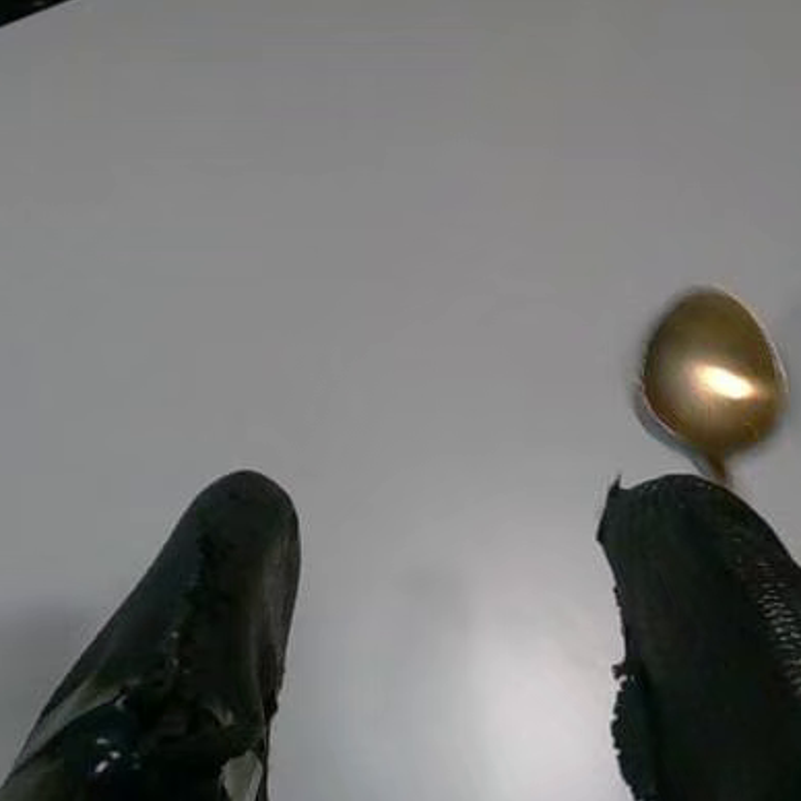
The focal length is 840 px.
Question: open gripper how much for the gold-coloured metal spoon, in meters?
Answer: 0.044

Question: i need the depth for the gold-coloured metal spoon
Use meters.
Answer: 0.225

